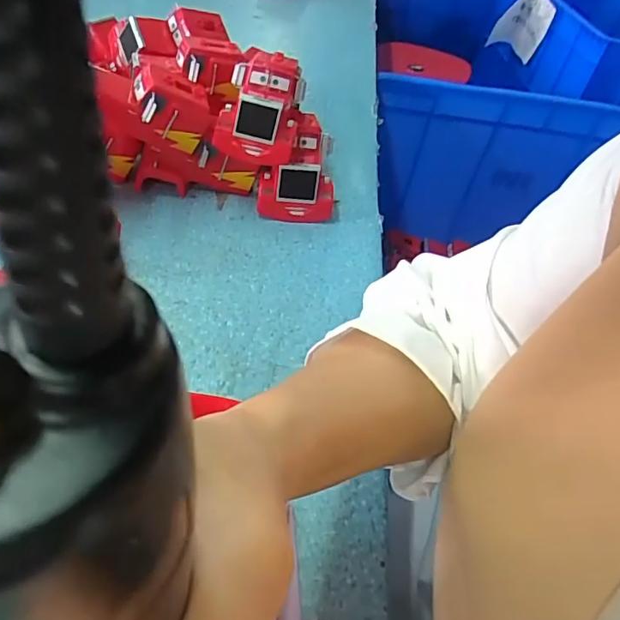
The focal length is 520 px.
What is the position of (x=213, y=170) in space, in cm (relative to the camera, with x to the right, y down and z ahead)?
(-9.6, -13.8, 49.0)

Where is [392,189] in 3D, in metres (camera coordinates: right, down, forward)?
(0.144, -0.219, 0.941)

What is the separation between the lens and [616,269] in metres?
0.191

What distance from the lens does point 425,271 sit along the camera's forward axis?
1.011ft

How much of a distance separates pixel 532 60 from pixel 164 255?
1202mm

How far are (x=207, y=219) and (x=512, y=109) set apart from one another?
58.7 centimetres

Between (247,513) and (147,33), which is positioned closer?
(247,513)

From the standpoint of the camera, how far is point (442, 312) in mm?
287

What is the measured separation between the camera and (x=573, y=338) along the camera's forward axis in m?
0.202

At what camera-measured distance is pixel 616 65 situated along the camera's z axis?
3.408ft

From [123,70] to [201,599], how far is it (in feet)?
1.852

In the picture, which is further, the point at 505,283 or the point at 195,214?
the point at 195,214

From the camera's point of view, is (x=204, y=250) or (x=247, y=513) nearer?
(x=247, y=513)

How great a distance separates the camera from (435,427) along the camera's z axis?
26.7cm

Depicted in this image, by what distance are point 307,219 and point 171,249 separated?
0.135 m

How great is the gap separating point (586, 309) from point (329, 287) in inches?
10.71

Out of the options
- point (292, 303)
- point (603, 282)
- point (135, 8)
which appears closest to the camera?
point (603, 282)

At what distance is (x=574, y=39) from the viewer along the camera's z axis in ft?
3.701

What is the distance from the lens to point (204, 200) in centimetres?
50.5

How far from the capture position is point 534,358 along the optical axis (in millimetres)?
213

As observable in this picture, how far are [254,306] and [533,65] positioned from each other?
119.1 cm

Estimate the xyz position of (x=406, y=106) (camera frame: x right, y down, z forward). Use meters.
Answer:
(0.152, -0.329, 0.830)

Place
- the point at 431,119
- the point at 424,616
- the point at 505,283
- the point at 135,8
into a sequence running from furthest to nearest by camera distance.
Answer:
the point at 135,8 > the point at 431,119 > the point at 424,616 > the point at 505,283
